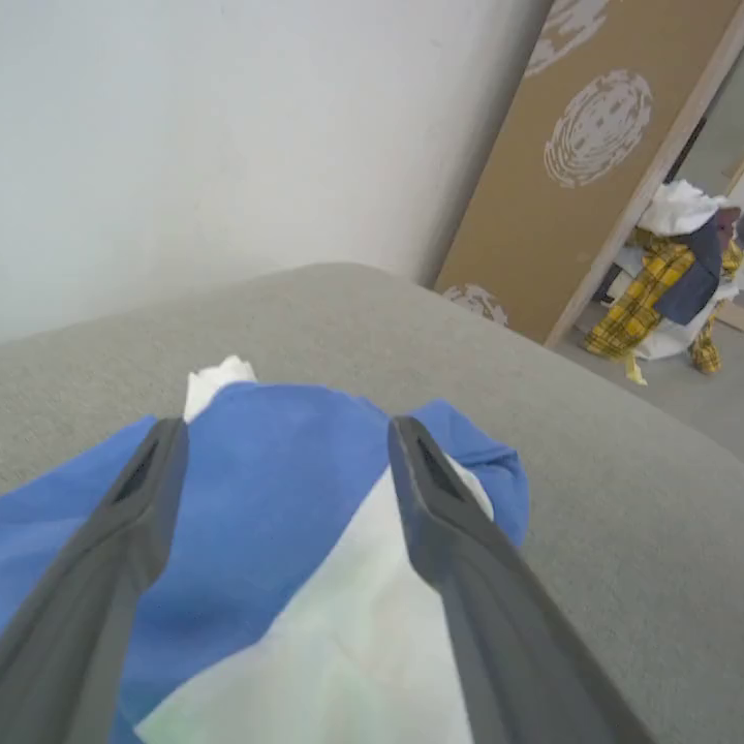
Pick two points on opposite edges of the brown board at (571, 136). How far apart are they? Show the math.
Real span ≈ 25.7 cm
Endpoints: (512, 105), (646, 176)
Span in the image = √((646 - 512)² + (176 - 105)²) = 152 px
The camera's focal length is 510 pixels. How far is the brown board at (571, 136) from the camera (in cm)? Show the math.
Distance = focal length × real span / span in the image = 510 × 25.7 / 152 = 86.2 cm
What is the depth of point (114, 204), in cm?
47.7
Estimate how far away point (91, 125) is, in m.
0.42
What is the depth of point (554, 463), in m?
0.35
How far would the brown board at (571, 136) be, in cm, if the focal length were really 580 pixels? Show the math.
Distance = focal length × real span / span in the image = 580 × 25.7 / 152 = 98.1 cm
